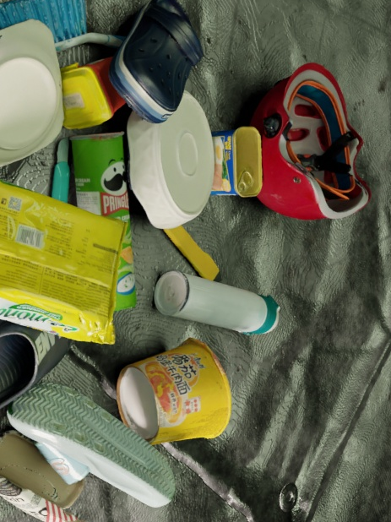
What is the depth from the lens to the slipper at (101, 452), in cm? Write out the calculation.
Edge pixels: (16, 399), (175, 491)
True span across the line of sight: about 23.3 cm
Span in pixels = sqrt((175 - 16)^2 + (491 - 399)^2) = 184 px
Focal length: about 770 px
Distance = focal length * true span / span in pixels = 770 * 23.3 / 184 = 97.5 cm
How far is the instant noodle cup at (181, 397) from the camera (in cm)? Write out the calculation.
Edge pixels: (116, 392), (231, 392)
True span across the line of sight: about 15.8 cm
Span in pixels = 231 - 116 = 115 px
Distance = focal length * true span / span in pixels = 770 * 15.8 / 115 = 105.8 cm
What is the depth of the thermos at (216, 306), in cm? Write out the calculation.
Edge pixels: (155, 288), (278, 319)
True span across the line of sight: about 19.2 cm
Span in pixels = sqrt((278 - 155)^2 + (319 - 288)^2) = 127 px
Distance = focal length * true span / span in pixels = 770 * 19.2 / 127 = 116.4 cm
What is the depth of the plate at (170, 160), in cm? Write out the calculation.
Edge pixels: (183, 94), (196, 217)
True span across the line of sight: about 17.1 cm
Span in pixels = sqrt((196 - 183)^2 + (217 - 94)^2) = 124 px
Distance = focal length * true span / span in pixels = 770 * 17.1 / 124 = 106.2 cm
